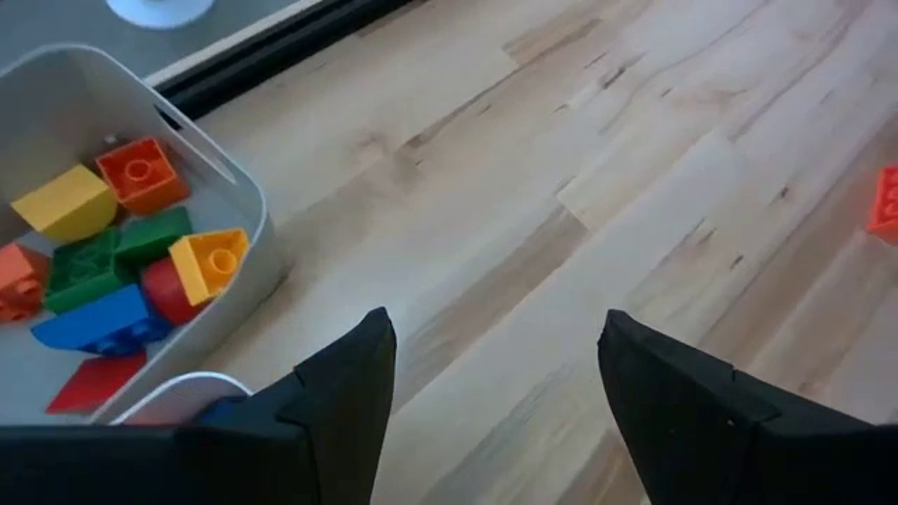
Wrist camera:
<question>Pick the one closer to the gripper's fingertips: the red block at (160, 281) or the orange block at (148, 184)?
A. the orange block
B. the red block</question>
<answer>B</answer>
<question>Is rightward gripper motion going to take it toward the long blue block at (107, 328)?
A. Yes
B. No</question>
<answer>B</answer>
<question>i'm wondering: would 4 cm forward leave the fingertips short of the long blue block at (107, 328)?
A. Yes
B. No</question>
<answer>A</answer>
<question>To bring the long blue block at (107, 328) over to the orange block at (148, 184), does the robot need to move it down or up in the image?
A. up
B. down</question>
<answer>A</answer>
